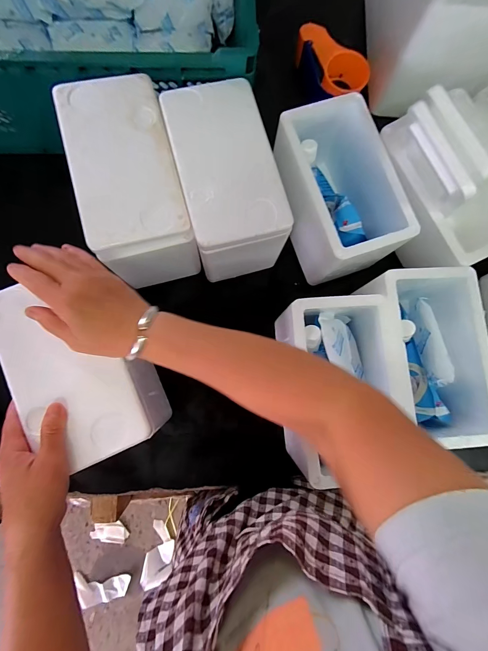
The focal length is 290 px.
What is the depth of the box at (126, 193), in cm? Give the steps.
Endpoints: (100, 78), (151, 285)
Physical size: about 30.4 cm
Size in the image = sqrt((151 - 100)^2 + (285 - 78)^2) = 213 px
Depth = focal length * physical size / size in the image = 290 * 30.4 / 213 = 41.4 cm
